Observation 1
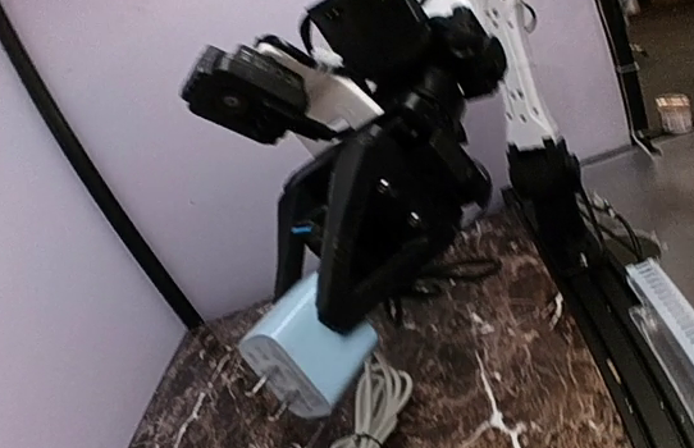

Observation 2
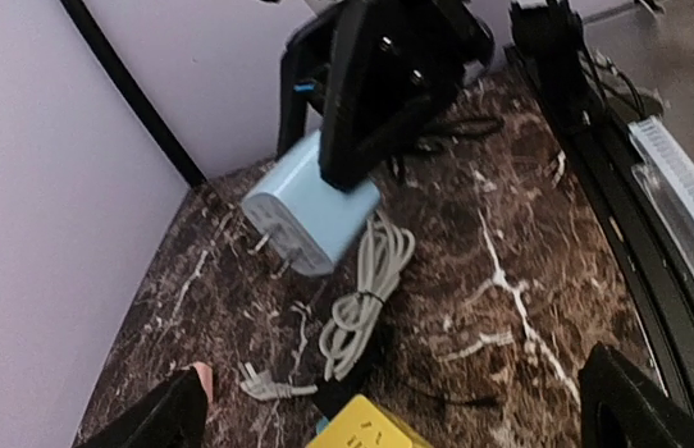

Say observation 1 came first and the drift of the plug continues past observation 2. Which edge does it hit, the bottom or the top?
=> the top
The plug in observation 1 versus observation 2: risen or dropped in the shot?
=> dropped
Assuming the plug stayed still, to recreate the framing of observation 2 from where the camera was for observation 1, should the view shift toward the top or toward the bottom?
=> toward the bottom
